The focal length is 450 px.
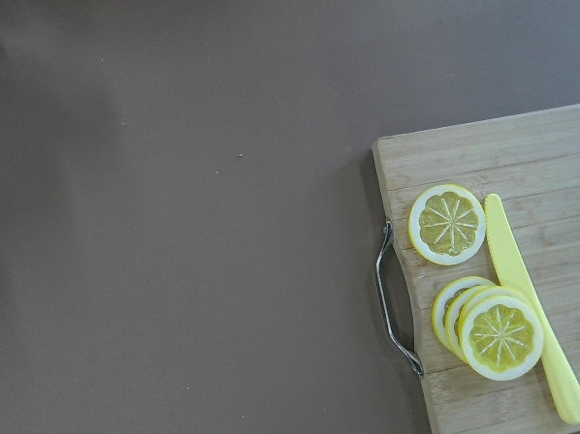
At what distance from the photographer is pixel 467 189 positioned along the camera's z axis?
0.339 meters

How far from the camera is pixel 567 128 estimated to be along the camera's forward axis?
13.86 inches

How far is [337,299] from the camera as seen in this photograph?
0.336 metres

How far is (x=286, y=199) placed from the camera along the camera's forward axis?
1.122ft

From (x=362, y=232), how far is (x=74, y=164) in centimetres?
22.0

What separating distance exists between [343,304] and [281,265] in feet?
0.178

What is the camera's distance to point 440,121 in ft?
1.178

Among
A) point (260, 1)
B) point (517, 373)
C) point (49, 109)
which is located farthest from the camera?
point (260, 1)

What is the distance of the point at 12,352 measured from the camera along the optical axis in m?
0.315

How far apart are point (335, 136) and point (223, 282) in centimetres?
14.0

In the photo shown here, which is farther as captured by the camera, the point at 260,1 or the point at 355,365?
the point at 260,1

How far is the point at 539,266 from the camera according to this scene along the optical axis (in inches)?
13.30

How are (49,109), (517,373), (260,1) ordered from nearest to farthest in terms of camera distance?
(517,373)
(49,109)
(260,1)

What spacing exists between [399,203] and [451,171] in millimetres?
48

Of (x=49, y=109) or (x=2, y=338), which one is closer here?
(x=2, y=338)

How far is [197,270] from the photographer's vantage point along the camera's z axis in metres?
0.331

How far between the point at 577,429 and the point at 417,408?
117 millimetres

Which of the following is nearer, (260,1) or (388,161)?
(388,161)

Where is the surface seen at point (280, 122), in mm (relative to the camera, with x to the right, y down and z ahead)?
(-7, -73, 349)

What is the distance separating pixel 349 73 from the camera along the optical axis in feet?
1.175

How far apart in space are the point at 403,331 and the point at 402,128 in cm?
15.7

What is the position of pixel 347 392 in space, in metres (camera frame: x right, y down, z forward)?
(0.042, 0.128, 0.328)

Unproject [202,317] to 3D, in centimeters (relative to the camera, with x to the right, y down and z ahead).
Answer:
(-6.4, 7.3, 32.8)
